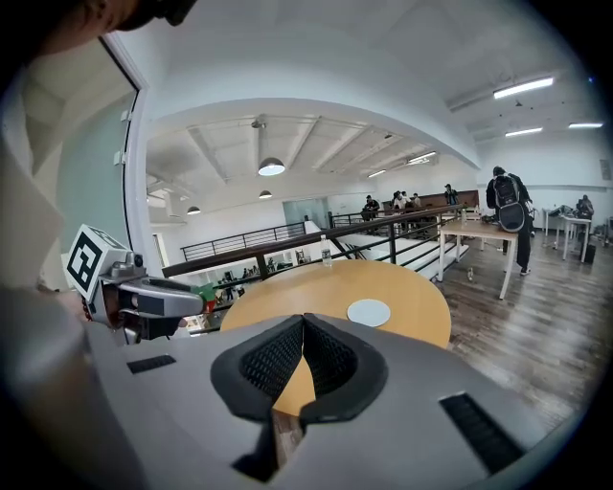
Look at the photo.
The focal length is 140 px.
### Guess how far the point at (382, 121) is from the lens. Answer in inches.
about 52.3 inches

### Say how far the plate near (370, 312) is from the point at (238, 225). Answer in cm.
about 673.0 centimeters

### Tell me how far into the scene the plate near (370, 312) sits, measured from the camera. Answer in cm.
about 47.6 centimeters

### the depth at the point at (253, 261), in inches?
about 270.6 inches

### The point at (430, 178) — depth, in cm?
about 462.5 centimeters

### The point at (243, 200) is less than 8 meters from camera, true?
yes

